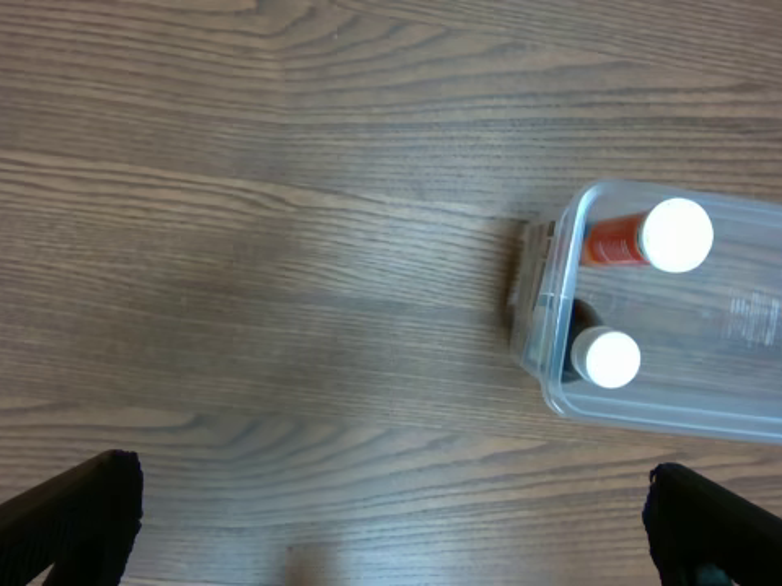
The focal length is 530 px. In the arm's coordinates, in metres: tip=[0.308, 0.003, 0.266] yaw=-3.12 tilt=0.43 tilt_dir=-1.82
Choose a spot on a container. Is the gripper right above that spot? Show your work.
Container: pixel (771, 332)
Where the gripper would land: (341, 323)
Gap right in the image ≈ 0.332 m
Gap up in the image ≈ -0.008 m
Image right, in the arm's axes = (cos(yaw), sin(yaw)) = (cos(-3.12), sin(-3.12)) = (-1.000, -0.022)
Image up, in the arm's axes = (-sin(yaw), cos(yaw)) = (0.022, -1.000)
Move = gap right × image right + gap up × image up = 0.332 × (-1.000, -0.022) + (-0.008) × (0.022, -1.000) = (-0.332, 0.001) m
Target = tip + move = (0.308, 0.003) + (-0.332, 0.001) = (-0.024, 0.004) m
Length of the move = √((-0.332)² + 0.001²) = 0.332 m
Lined up (within 0.02 m)? 0.332 ≥ 0.02, so no
